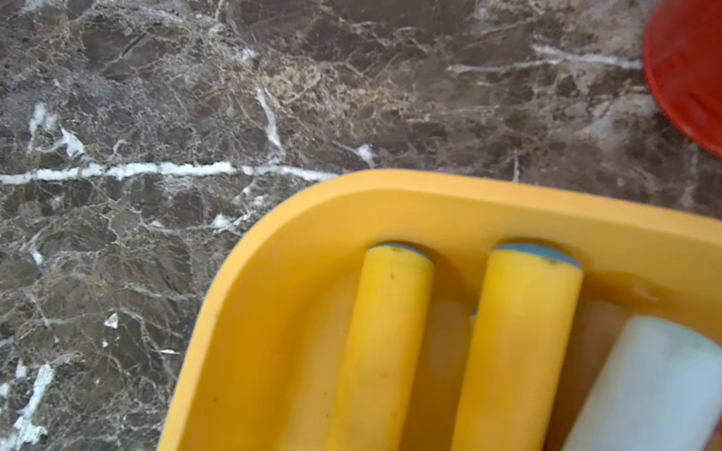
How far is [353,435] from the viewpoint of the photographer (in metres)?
0.131

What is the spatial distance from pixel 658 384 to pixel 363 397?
7.7 centimetres

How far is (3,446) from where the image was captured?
178mm

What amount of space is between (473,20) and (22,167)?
9.27 inches

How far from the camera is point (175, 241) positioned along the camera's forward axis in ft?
0.647

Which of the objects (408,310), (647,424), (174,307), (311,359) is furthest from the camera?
(174,307)

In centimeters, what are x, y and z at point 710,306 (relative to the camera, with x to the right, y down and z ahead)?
(9.3, 2.0, 11.7)

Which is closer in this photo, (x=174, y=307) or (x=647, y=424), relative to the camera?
(x=647, y=424)

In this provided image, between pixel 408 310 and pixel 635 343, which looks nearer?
pixel 635 343

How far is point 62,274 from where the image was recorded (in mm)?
200

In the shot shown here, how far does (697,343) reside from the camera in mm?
101

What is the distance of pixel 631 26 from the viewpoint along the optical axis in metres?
0.197

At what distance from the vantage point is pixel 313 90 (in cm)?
21.1

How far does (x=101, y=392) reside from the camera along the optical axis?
0.180m

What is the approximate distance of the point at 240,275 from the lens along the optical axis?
0.383ft

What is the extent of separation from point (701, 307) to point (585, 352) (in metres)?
0.032

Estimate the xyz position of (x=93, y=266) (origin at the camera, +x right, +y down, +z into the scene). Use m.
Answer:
(-0.125, 0.018, 0.199)

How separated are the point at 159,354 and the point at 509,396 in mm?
143

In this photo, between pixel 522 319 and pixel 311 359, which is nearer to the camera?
pixel 522 319

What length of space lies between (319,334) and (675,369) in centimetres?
11.0

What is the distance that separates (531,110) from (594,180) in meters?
0.038

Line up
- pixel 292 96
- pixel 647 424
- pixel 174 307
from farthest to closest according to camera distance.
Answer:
pixel 292 96 → pixel 174 307 → pixel 647 424

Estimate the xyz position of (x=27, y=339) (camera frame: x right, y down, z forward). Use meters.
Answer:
(-0.152, 0.049, 0.192)
